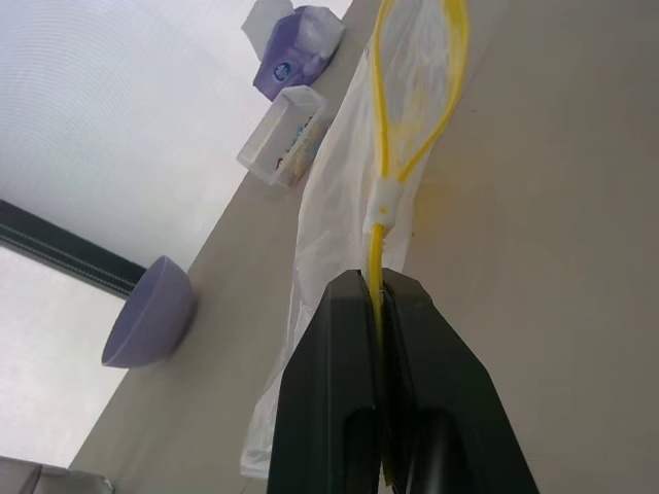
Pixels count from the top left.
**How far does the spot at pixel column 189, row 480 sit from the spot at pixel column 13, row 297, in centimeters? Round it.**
63cm.

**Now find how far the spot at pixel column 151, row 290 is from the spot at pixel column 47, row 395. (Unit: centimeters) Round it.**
44cm.

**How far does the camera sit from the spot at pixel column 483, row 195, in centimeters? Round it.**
19cm.

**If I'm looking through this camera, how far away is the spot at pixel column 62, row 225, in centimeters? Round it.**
74cm.

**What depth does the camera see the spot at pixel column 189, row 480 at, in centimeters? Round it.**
28cm.

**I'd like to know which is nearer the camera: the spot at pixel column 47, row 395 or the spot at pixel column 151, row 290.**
The spot at pixel column 151, row 290.

